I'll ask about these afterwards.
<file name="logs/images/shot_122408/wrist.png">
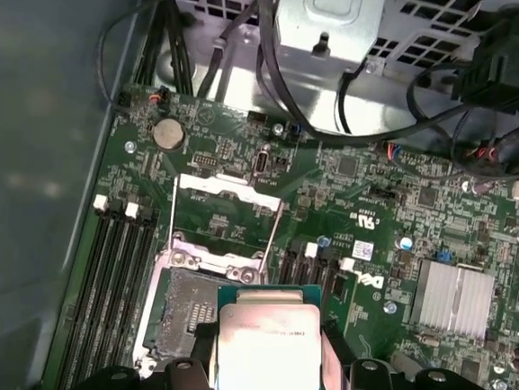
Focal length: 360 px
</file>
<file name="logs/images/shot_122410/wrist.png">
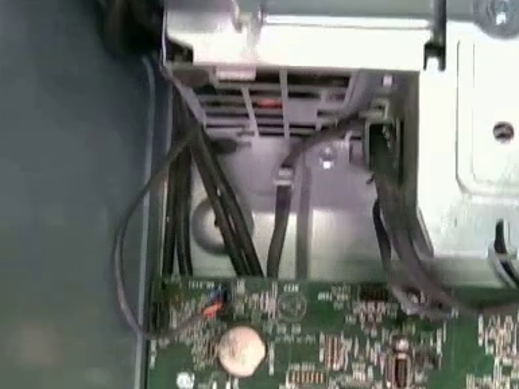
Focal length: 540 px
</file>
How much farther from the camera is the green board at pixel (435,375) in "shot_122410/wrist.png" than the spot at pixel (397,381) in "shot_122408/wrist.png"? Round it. 11 cm
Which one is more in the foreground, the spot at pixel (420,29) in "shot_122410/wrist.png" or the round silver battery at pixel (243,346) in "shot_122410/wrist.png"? The spot at pixel (420,29) in "shot_122410/wrist.png"
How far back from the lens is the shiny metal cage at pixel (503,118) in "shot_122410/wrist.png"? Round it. ~15 cm
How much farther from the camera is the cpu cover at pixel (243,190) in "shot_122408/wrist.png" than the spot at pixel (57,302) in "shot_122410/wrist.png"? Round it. 9 cm
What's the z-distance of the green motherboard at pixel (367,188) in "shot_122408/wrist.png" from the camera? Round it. ~25 cm
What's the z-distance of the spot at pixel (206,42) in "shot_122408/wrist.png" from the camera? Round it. ~26 cm
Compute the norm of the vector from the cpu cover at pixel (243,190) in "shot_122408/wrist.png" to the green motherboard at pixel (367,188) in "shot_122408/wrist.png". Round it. ~8 cm
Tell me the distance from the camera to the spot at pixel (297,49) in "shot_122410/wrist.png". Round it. ~16 cm
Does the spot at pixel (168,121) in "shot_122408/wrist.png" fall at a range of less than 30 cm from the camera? Yep
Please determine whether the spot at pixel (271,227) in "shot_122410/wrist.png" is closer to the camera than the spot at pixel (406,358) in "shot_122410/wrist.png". Nope
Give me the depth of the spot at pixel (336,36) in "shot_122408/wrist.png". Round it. ~17 cm
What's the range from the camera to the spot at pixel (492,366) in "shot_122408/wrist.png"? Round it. ~24 cm
